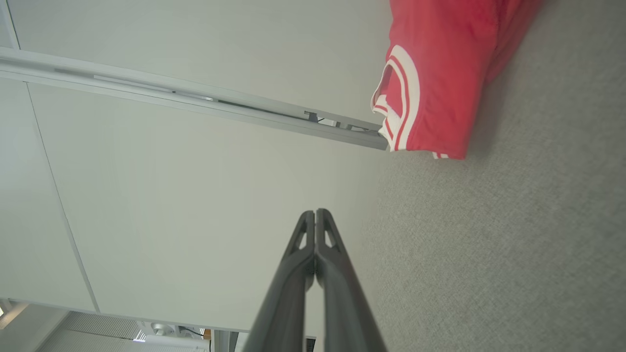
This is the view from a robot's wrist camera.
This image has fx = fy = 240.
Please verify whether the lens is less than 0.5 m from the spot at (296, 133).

nope

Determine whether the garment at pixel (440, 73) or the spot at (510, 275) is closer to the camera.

the spot at (510, 275)

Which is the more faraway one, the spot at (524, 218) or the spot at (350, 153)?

the spot at (350, 153)

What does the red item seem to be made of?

It seems to be made of cloth.

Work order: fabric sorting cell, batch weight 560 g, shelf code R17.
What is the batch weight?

The batch weight is 560 g.

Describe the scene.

A dark two-fingered gripper points towards a grey, speckled surface with a piece of red and white fabric lying on it. Pale panels with a long metal-looking channel between them fill the left side. The view appears turned on its side.

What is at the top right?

Red fabric with white trim

